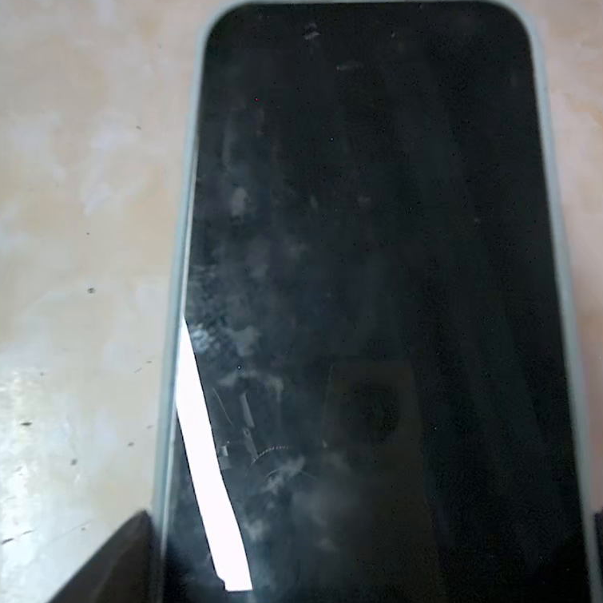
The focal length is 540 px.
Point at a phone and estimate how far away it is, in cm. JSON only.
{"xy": [378, 533], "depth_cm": 8.2}
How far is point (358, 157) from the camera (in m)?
0.102
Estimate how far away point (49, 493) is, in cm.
18.0
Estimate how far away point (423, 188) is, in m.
0.100
